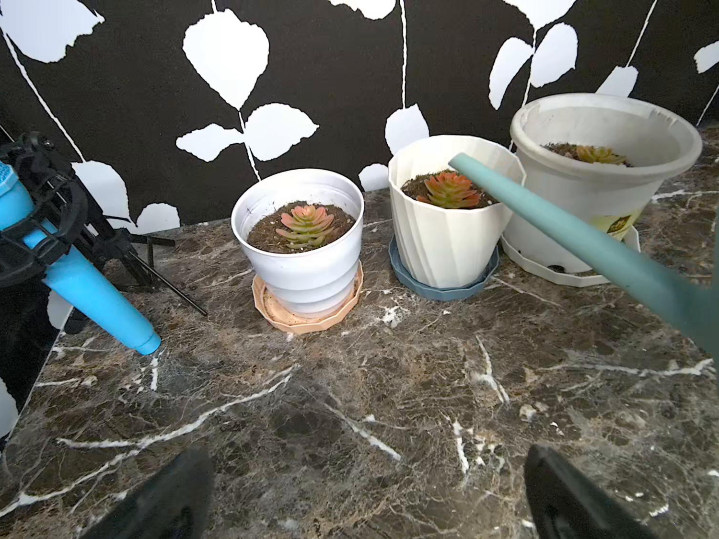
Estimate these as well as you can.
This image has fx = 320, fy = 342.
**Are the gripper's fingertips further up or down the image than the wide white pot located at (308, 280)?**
down

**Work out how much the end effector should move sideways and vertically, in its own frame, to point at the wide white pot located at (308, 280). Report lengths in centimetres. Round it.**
left by 5 centimetres; down by 5 centimetres

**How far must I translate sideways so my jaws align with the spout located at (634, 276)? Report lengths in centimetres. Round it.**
right by 15 centimetres

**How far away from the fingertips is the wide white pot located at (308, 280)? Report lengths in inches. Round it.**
9 inches

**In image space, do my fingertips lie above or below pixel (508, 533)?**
above

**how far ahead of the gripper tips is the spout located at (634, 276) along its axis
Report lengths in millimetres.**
97 millimetres

